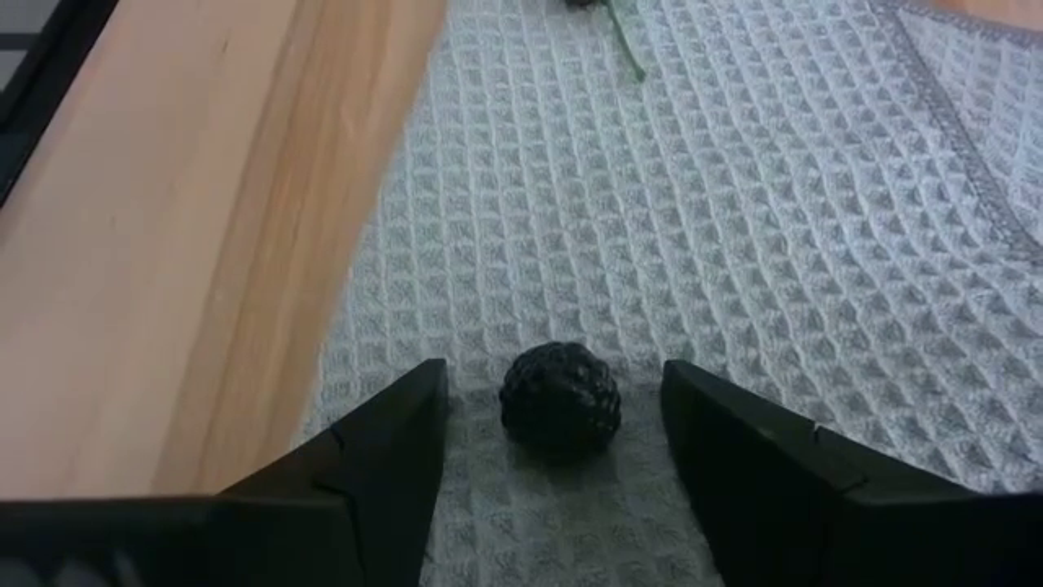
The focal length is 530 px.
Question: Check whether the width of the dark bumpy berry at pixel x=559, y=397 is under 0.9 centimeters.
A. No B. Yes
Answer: A

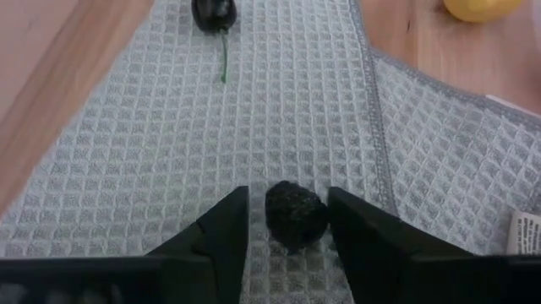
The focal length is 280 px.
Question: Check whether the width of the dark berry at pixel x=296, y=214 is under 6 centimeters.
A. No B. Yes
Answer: B

